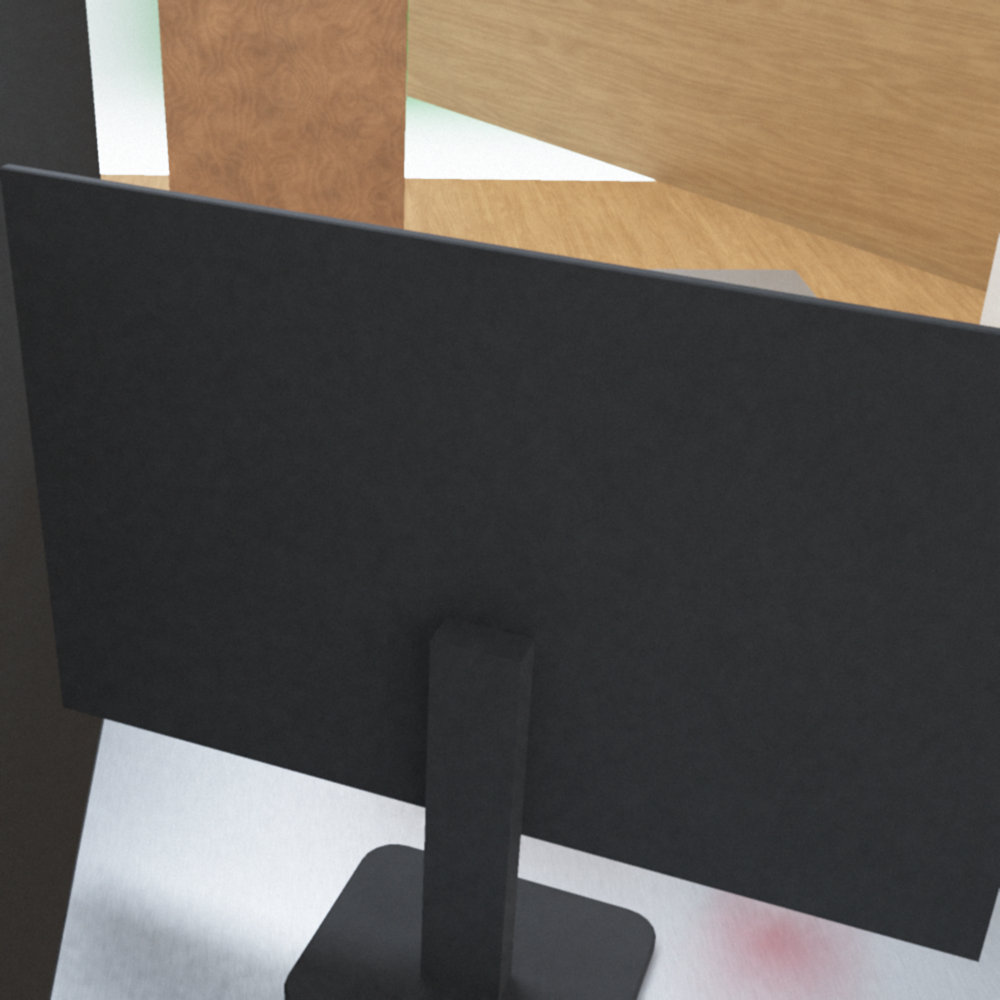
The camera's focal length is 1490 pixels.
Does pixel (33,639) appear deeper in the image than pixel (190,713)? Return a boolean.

True

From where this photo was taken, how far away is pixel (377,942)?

101.0 cm

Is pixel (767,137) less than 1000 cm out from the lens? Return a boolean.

True

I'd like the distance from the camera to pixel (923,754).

80.7 cm

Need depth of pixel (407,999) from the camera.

96.8 cm

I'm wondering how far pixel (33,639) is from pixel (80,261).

78.1 cm

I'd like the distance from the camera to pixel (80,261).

85.0 cm

